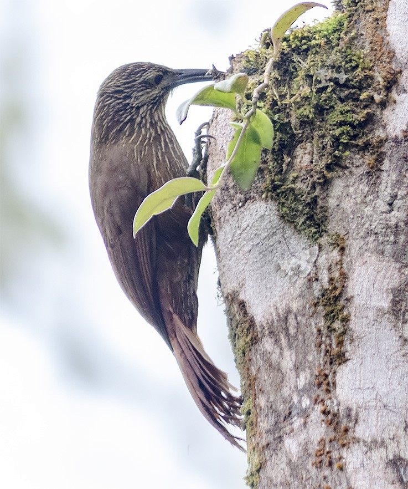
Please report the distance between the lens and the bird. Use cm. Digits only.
59.8

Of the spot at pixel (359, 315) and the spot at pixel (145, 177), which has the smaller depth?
spot at pixel (359, 315)

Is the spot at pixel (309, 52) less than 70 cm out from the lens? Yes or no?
yes

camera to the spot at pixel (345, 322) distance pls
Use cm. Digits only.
38.2

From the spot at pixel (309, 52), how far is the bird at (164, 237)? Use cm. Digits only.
18.8

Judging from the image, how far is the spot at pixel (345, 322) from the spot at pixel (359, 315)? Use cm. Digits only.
0.6

